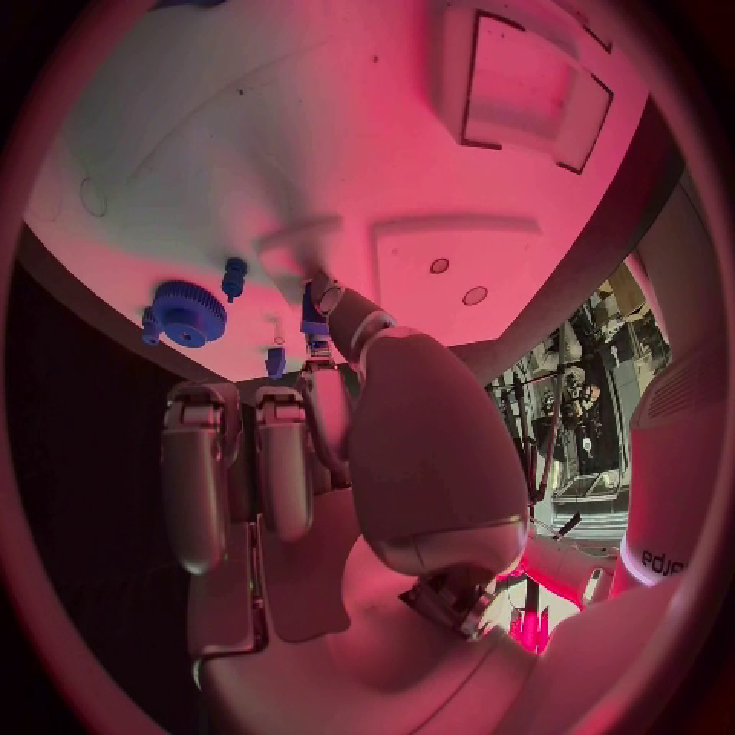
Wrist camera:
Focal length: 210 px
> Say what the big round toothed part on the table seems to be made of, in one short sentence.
It seems to be made of plastic.
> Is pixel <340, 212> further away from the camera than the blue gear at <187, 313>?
no
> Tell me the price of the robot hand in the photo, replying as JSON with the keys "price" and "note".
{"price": null, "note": "The photo can't show what the robot hand cost."}
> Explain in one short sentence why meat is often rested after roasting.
Resting lets the juices settle back through the meat, so less runs out when it is carved.
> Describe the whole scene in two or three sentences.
A robot hand with jointed fingers reaches towards a pale work surface, seen through a round wide-angle view. Several blue parts, including a toothed wheel, are on the surface, and pinkish-red light covers much of the scene. A cluttered room is visible in the background on the right.
